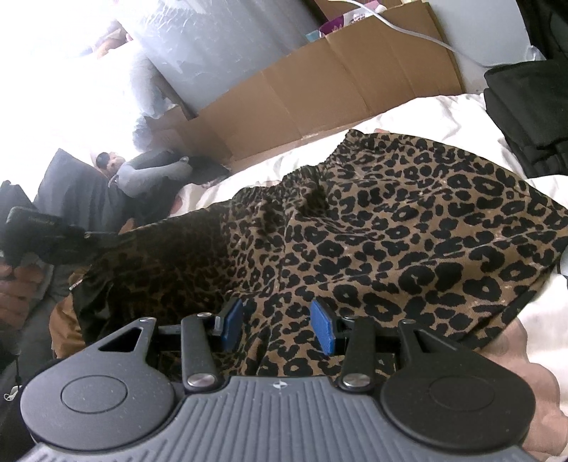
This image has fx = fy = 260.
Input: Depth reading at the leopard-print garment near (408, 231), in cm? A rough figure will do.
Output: 26
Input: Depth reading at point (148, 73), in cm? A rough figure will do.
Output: 71
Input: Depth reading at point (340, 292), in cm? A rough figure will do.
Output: 25
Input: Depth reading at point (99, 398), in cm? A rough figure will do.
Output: 4
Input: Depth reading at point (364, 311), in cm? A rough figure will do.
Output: 23
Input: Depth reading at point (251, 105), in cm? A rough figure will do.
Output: 67
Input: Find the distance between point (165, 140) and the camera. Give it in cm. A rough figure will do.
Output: 88
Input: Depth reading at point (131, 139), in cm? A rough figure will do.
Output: 87
